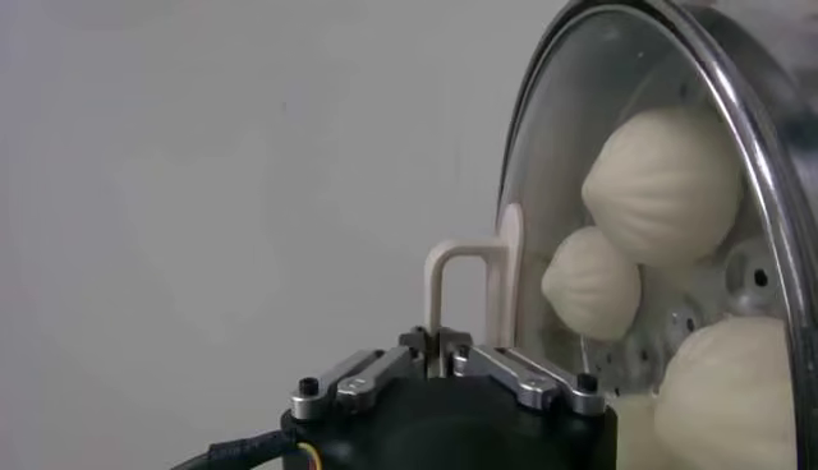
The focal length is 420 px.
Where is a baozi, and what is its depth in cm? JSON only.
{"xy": [592, 284], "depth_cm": 26.2}
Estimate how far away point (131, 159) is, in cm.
53.9
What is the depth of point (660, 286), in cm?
24.5
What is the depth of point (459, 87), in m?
0.519
